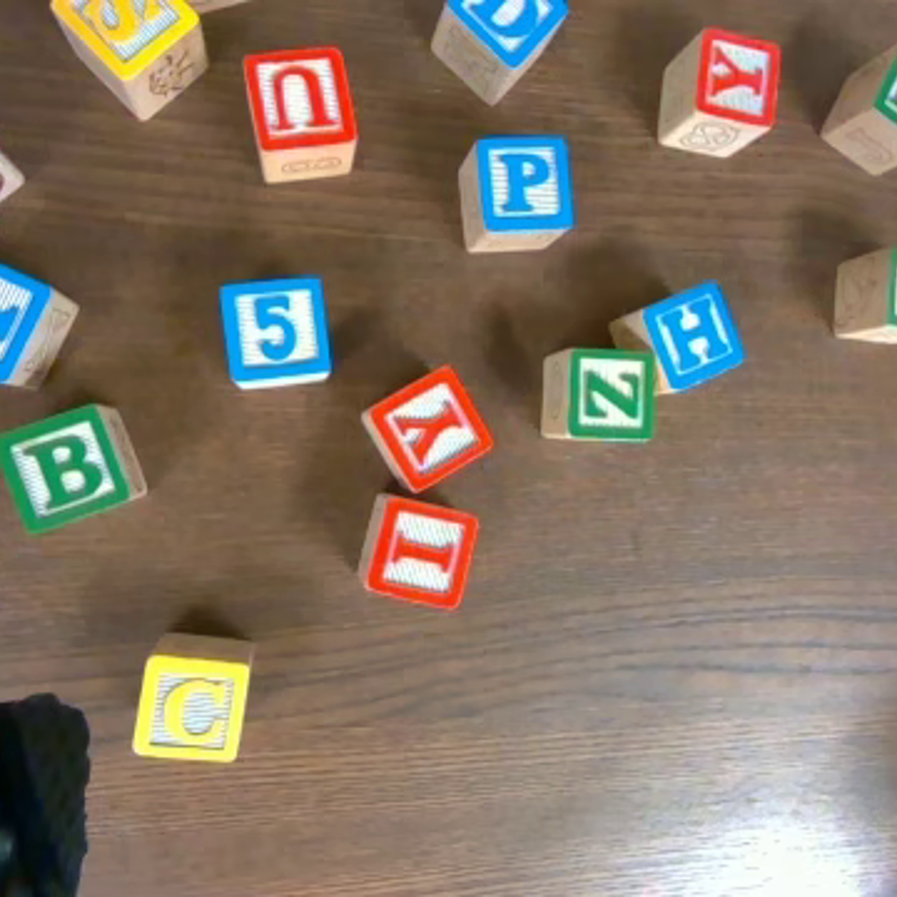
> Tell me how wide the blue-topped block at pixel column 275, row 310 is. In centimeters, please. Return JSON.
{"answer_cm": 3.0}
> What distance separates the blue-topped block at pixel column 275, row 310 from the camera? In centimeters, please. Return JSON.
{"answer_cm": 24.5}
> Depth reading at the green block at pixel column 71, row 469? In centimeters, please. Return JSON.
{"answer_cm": 23.2}
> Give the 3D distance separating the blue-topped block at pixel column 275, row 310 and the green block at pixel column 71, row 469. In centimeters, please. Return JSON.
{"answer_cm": 7.5}
